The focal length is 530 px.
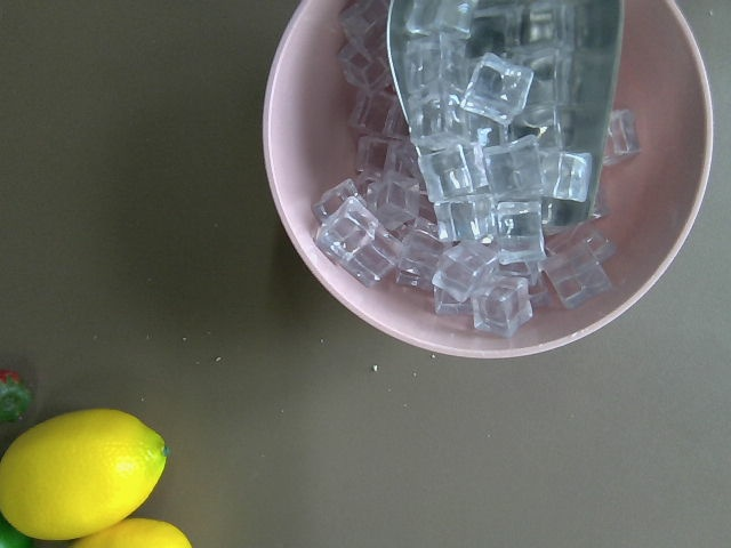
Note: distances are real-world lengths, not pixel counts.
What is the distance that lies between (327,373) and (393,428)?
55 mm

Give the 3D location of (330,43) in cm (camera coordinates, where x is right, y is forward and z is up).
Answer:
(-1.8, 26.6, 11.5)

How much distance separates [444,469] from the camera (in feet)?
1.107

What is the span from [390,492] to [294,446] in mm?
68

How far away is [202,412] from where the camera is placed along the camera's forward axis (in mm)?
334

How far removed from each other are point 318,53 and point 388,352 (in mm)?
179

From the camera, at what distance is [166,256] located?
0.330m

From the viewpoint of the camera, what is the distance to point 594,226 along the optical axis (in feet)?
0.954

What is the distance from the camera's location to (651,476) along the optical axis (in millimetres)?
339

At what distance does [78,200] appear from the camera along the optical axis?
0.328 metres

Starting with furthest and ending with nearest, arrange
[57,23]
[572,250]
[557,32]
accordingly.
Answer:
[57,23]
[572,250]
[557,32]

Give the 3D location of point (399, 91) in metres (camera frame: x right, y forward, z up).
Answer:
(0.015, 0.242, 0.083)

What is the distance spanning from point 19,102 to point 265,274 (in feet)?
0.607

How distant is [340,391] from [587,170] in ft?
0.634

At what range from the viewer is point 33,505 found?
27.1cm

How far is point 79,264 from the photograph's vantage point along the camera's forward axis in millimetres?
329

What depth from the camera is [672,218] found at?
0.246 metres

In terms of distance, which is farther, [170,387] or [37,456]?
[170,387]

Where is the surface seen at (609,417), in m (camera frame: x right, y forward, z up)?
(0.155, 0.338, -0.093)

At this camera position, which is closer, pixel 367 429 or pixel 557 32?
pixel 557 32

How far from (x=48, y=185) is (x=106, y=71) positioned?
79 millimetres

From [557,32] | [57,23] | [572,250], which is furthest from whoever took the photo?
[57,23]

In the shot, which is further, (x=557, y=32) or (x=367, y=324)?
(x=367, y=324)
